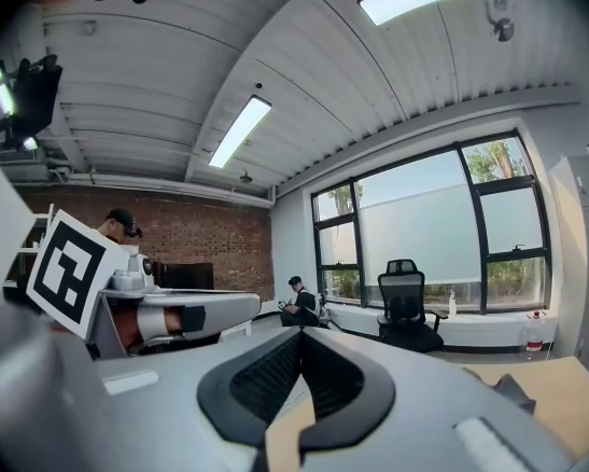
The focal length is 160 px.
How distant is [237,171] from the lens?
2759 mm

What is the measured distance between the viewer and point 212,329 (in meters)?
0.11

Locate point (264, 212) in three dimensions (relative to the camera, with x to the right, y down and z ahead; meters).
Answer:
(-0.695, -0.537, 3.718)

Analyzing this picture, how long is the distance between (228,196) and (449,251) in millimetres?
3536

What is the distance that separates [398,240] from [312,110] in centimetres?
199.2

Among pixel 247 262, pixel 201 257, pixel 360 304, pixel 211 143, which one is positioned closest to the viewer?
pixel 211 143

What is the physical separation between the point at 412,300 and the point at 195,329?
1.90 metres

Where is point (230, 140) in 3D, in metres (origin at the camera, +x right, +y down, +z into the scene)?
(-0.667, -0.999, 1.535)

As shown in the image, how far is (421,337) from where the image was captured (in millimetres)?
1017

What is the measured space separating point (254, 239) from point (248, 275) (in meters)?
0.77

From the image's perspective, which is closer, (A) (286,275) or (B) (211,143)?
(B) (211,143)

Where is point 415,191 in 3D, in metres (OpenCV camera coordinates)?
(1.645, -0.646, 1.879)

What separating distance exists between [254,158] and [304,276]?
86.46 inches

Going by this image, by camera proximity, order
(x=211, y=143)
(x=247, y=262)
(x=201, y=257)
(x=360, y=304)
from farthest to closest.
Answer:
1. (x=247, y=262)
2. (x=201, y=257)
3. (x=360, y=304)
4. (x=211, y=143)

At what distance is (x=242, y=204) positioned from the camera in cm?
338.9

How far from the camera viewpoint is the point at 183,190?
7.874 ft

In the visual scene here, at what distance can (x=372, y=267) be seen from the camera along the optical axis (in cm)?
228.2

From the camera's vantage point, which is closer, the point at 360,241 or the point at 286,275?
the point at 360,241

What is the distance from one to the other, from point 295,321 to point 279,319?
3.868 feet

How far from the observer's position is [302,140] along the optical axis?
2.12 meters

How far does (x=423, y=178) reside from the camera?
1.78m

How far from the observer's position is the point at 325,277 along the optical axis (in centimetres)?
294.9

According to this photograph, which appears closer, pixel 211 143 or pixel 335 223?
pixel 211 143
